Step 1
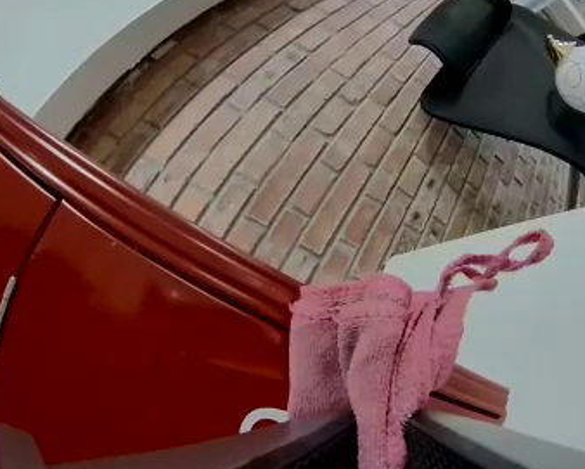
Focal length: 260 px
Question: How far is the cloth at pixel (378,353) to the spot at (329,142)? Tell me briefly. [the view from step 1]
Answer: Somewhere around 20.8 inches.

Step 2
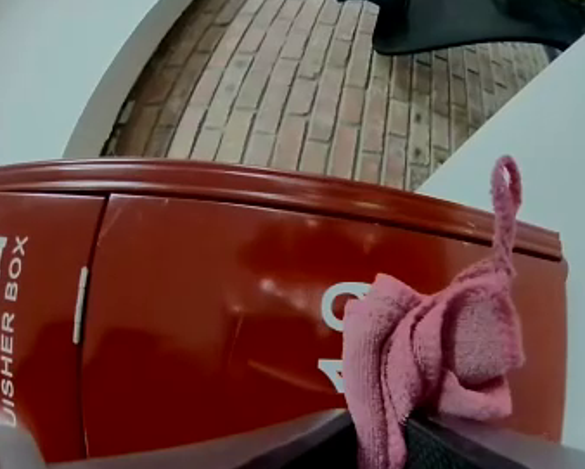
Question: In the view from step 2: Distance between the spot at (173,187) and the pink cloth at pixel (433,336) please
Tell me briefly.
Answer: About 5.5 inches apart.

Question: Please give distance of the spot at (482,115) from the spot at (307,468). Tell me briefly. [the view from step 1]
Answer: approx 25.1 inches

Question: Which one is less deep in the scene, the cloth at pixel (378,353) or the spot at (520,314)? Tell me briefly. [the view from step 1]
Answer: The cloth at pixel (378,353) is closest.

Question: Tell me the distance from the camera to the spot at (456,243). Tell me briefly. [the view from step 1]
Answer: Somewhere near 12.5 inches.

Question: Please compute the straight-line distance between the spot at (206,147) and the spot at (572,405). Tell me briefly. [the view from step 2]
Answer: It's about 26.7 inches.

